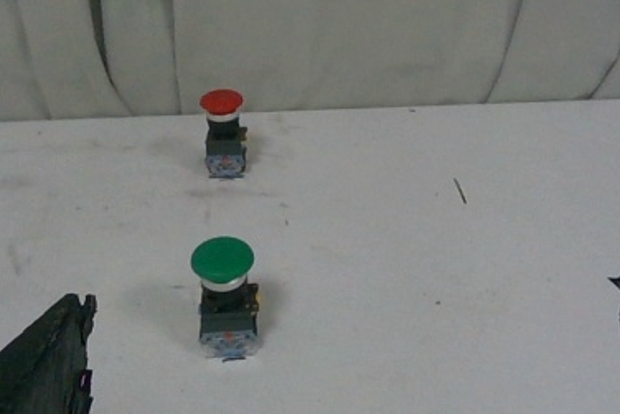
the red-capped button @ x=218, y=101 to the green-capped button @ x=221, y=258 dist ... 0.214 m
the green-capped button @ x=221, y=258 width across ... 0.037 m
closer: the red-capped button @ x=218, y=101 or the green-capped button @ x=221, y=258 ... the green-capped button
